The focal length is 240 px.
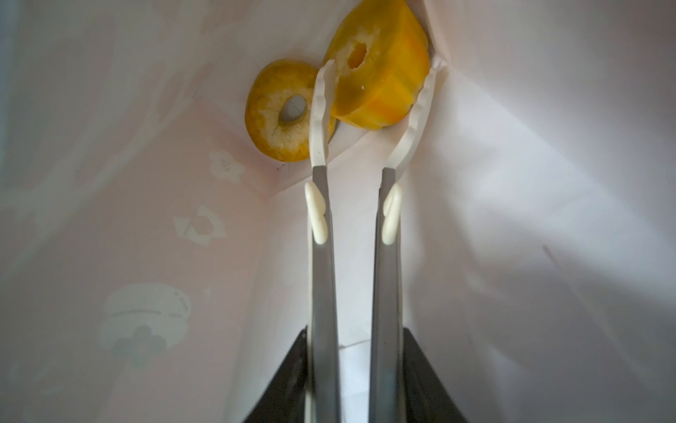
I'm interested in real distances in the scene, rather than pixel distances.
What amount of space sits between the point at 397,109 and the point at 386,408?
14.6cm

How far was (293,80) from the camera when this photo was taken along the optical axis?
0.666 feet

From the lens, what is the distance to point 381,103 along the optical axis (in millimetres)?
150

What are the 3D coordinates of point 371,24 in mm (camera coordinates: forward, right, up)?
(151, 11, 107)

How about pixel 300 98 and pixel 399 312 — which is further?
pixel 300 98

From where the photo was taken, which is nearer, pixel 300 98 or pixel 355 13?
pixel 355 13

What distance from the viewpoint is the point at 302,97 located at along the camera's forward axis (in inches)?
8.19

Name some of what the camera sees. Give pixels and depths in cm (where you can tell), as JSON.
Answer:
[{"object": "glossy ring bun", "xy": [387, 92]}, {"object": "pale bagel", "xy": [278, 117], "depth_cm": 21.7}]

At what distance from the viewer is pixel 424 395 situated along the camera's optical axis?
2.38 inches

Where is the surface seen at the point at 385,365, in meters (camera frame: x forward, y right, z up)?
(0.073, 0.009, -0.046)

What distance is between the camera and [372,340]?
7.8 cm

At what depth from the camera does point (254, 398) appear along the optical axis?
180mm

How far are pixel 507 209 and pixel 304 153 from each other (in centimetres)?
17.3

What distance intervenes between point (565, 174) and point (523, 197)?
0.016 meters

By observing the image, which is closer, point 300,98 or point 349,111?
point 349,111

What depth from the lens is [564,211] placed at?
9.1 cm

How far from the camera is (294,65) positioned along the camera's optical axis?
201 millimetres
